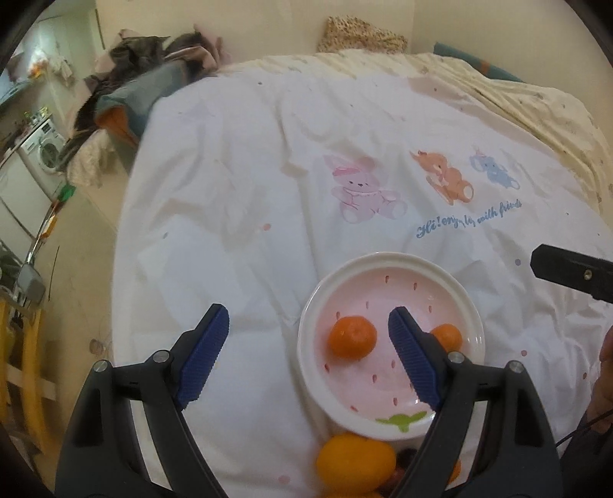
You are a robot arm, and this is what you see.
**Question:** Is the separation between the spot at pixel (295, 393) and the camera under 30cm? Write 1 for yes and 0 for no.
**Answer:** 1

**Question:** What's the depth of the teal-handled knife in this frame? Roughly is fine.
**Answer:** not in this picture

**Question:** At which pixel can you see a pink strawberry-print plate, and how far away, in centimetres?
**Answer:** (461, 293), 22cm

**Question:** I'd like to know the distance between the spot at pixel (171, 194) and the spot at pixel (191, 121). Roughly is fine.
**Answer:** 19cm

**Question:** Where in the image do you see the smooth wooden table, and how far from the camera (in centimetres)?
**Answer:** not in view

